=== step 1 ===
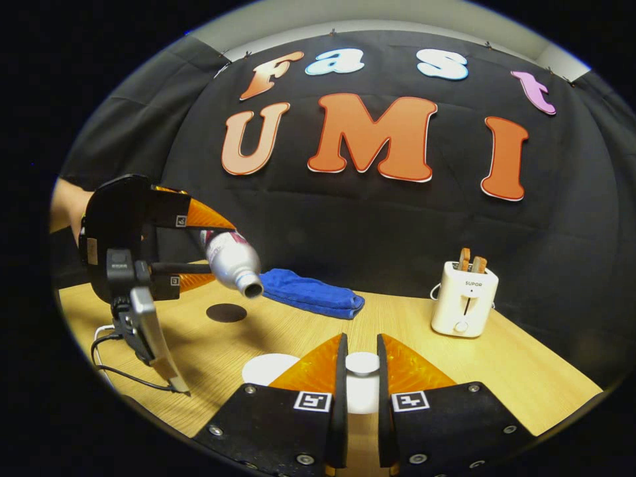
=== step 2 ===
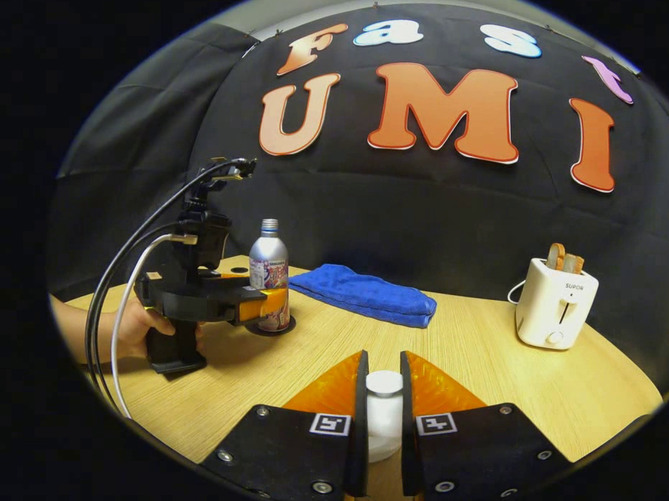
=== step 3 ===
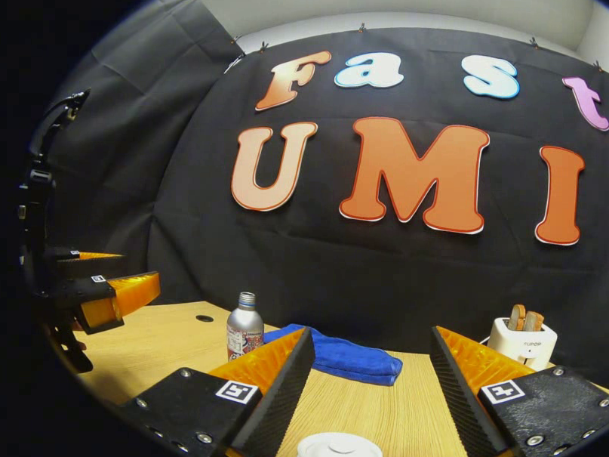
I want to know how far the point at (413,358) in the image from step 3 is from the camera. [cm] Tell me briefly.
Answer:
The depth is 50.7 centimetres.
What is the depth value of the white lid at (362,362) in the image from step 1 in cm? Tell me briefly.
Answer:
It's 10.2 centimetres away.
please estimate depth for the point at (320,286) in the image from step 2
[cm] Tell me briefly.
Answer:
Roughly 53.9 centimetres from the viewpoint.
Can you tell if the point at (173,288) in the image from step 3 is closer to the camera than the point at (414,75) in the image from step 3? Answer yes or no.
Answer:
no
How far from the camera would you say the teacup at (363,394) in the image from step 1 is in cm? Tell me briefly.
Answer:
Close to 7.6 centimetres.
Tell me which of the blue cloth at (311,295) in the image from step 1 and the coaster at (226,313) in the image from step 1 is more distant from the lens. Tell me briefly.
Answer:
The blue cloth is the more distant one.
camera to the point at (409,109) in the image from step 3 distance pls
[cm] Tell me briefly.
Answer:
About 55.9 centimetres from the camera.
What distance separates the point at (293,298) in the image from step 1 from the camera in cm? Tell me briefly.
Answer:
Approximately 54.9 centimetres.
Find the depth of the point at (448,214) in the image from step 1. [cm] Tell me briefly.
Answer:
Around 49.3 centimetres.
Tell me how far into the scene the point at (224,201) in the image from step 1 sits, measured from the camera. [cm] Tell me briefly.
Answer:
Around 75.9 centimetres.
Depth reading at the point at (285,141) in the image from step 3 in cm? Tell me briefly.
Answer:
About 72.9 centimetres from the camera.
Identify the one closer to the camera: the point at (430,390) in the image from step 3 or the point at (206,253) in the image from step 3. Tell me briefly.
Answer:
It's the point at (430,390) in the image from step 3.
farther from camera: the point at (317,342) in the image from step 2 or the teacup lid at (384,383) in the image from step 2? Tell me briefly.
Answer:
The point at (317,342) in the image from step 2, by depth.
